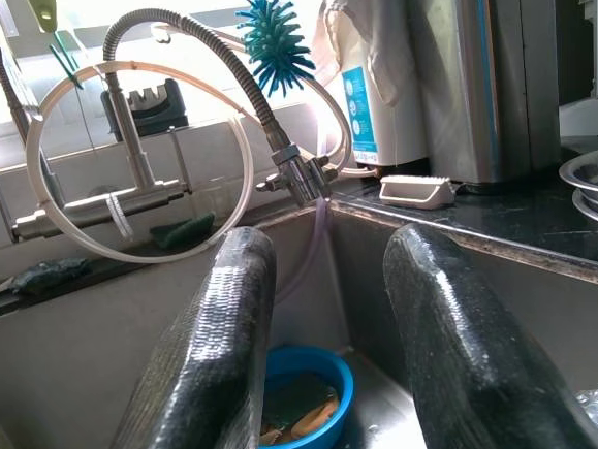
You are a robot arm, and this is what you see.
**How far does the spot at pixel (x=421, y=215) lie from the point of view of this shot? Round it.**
15 inches

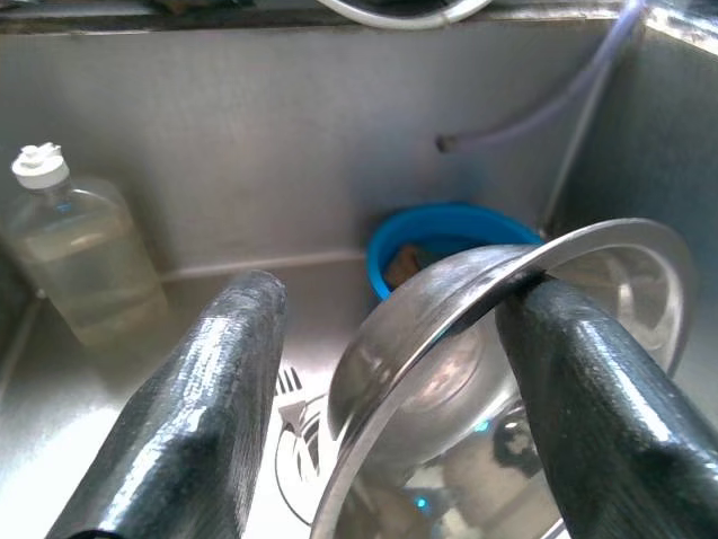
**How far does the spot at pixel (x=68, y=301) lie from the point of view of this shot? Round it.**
13 inches

